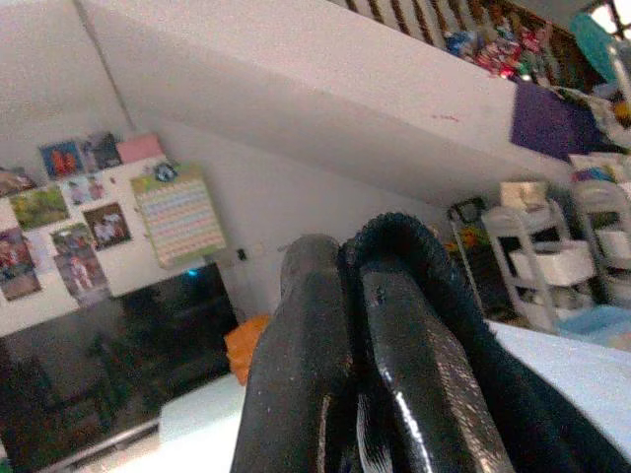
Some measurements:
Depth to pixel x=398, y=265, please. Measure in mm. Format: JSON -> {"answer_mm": 77}
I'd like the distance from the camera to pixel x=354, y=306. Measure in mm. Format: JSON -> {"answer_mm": 70}
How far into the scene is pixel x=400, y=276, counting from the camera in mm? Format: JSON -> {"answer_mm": 73}
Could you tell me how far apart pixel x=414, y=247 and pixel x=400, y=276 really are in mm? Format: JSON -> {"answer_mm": 8}
